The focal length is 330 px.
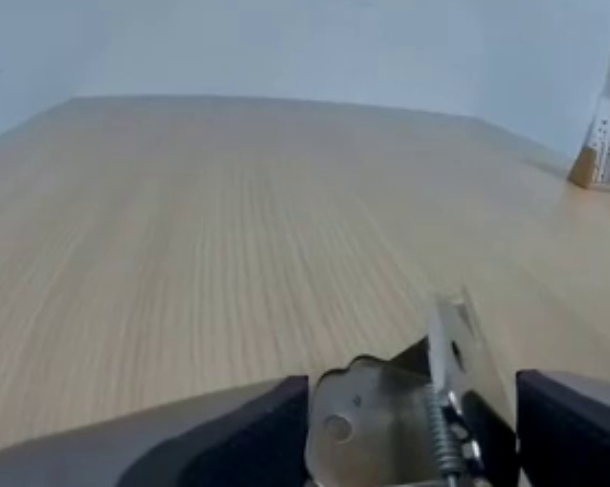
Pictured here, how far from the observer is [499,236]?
0.239 m

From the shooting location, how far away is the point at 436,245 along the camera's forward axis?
0.227 metres

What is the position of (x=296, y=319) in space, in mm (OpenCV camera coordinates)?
(-5, 37, 166)

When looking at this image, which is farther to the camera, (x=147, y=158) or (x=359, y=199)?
(x=147, y=158)

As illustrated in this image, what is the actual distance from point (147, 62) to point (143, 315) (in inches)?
26.11

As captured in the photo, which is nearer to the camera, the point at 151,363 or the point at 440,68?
the point at 151,363

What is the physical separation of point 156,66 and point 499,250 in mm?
724

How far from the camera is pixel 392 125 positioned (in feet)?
1.893

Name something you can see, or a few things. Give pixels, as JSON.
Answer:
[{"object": "shiny metal spring clip", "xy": [403, 446]}]

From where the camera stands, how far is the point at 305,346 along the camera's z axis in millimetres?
152

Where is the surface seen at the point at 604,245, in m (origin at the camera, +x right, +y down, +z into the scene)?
(0.277, 0.007, 0.226)

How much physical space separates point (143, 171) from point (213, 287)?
0.644 ft

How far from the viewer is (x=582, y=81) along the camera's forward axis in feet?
2.680

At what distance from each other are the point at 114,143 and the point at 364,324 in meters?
0.384

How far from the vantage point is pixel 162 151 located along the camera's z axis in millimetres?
371

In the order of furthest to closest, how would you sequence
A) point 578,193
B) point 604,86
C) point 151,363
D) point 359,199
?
1. point 604,86
2. point 578,193
3. point 359,199
4. point 151,363

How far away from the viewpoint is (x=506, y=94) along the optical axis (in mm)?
806

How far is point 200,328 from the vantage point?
0.160 meters
